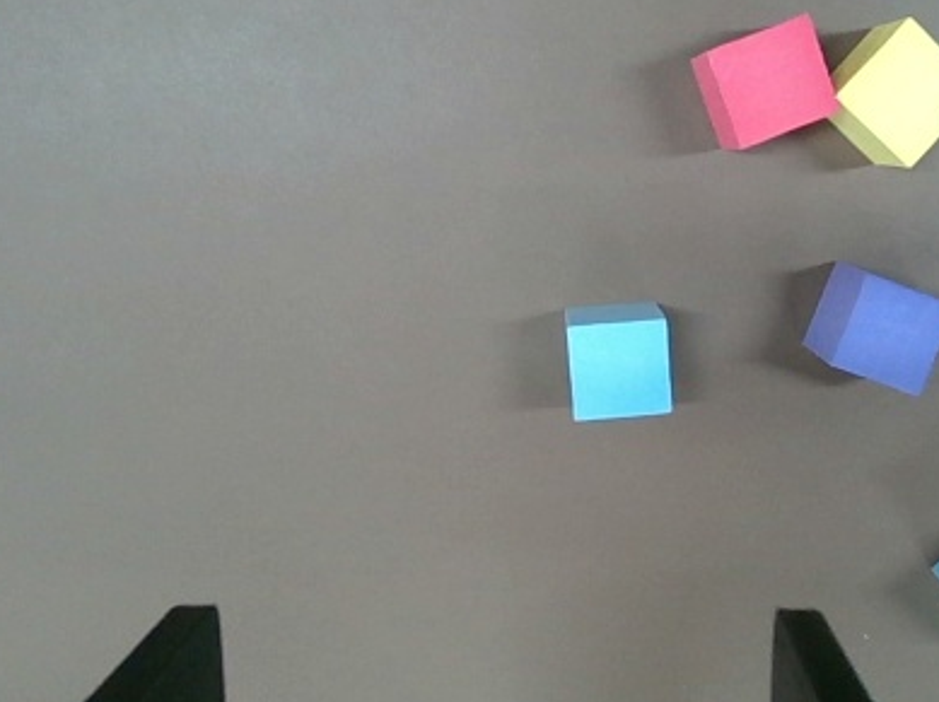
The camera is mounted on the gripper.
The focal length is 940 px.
### If the blue block at (621, 341)'s image x-coordinate (increasing rightward) were mistakenly reported using the red block at (766, 83)'s, would the value be too large or too small? Format: JSON
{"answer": "too large"}

### Suppose the blue block at (621, 341) is to be moved into the red block at (766, 83)'s column of the photo. Is the needed shift toward the left? Format: JSON
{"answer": "no"}

